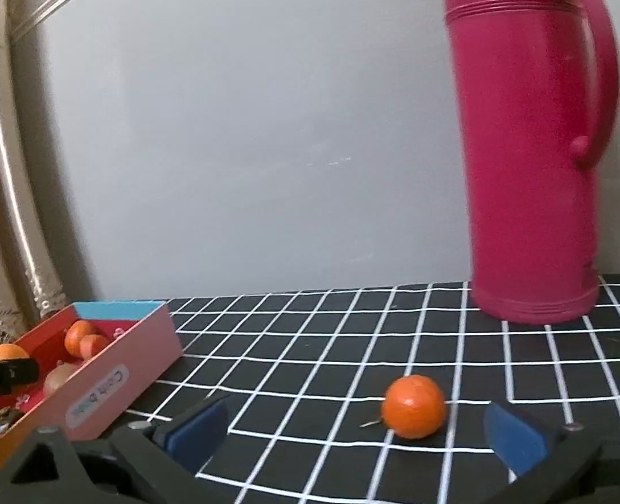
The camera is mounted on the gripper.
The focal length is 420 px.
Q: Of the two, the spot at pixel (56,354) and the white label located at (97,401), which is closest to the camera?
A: Looks like the white label located at (97,401).
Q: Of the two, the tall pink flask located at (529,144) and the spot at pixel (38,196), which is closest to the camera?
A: Looks like the tall pink flask located at (529,144).
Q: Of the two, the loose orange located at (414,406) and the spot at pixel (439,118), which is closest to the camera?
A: Looks like the loose orange located at (414,406).
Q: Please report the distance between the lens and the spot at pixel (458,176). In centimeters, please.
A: It's roughly 44.0 centimeters from the lens.
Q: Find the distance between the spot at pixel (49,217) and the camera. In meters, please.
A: Around 0.686 meters.
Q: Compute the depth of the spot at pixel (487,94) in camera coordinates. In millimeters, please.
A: It's 306 millimeters away.
